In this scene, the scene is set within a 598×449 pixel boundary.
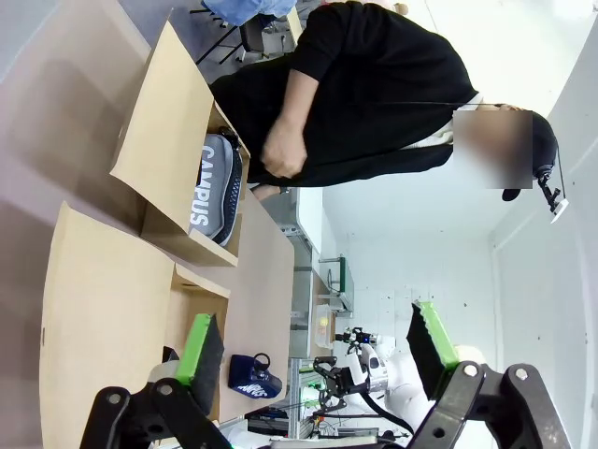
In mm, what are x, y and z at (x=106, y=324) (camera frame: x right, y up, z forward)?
(-182, -90, 279)

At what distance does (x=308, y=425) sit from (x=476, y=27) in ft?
10.509

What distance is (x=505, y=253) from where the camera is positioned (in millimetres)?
3421

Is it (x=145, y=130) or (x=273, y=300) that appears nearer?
(x=145, y=130)

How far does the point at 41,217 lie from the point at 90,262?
10.7 cm

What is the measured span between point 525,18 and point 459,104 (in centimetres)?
221.3

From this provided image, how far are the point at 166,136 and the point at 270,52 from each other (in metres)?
2.675

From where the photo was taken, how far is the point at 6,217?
0.249m

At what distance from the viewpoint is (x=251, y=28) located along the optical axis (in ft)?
6.751

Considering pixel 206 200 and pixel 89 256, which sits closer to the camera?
pixel 89 256

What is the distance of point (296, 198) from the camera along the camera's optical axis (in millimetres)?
1521

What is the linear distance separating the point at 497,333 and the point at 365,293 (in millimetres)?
1623

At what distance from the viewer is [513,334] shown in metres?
3.019

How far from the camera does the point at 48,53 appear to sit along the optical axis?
279 mm

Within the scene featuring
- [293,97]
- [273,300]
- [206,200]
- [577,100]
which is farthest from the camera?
[577,100]

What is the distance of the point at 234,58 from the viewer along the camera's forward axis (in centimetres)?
256.5

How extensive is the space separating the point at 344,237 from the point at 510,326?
2.227 meters

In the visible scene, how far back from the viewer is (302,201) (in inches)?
61.36

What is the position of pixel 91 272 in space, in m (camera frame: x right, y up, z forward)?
(-0.188, -0.039, 0.266)

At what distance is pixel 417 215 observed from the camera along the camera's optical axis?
11.745 ft

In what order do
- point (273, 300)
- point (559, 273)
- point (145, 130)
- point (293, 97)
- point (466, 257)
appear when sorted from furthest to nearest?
point (466, 257), point (559, 273), point (273, 300), point (293, 97), point (145, 130)

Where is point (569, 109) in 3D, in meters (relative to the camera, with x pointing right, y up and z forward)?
(2.381, 1.049, 2.158)

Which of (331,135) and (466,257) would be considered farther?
(466,257)
